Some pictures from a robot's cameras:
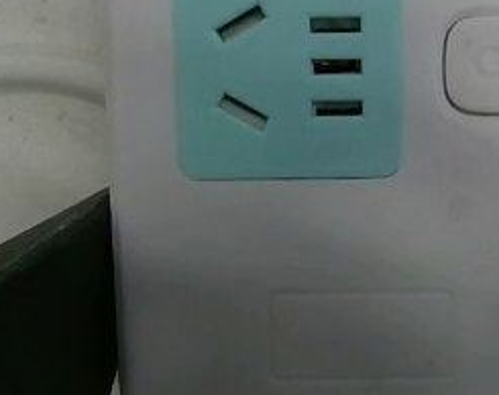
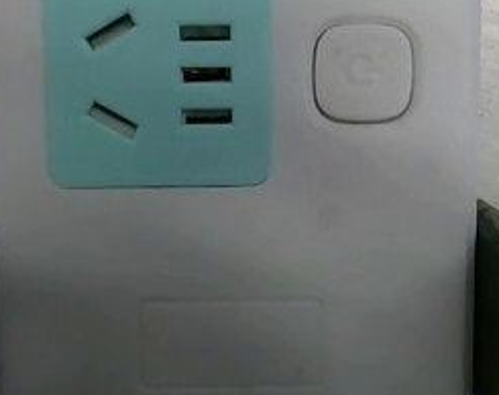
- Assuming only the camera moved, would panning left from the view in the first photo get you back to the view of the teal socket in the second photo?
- no
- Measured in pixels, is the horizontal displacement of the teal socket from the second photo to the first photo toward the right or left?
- right
